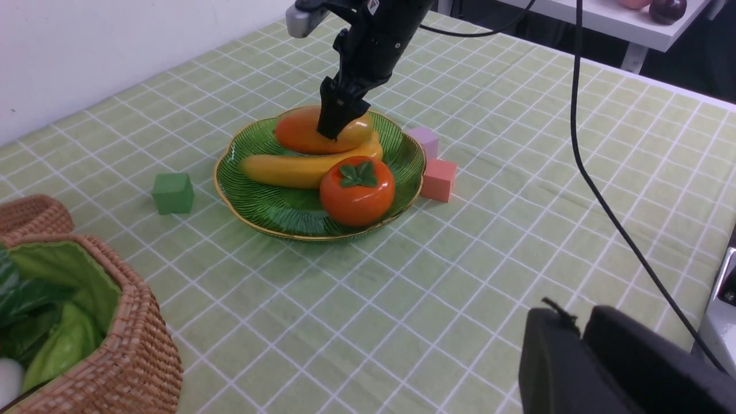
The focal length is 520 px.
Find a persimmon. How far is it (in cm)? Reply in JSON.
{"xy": [357, 191], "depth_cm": 58.7}
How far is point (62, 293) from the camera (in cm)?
45.2
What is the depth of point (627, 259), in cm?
59.7
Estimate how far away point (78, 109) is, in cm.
80.6
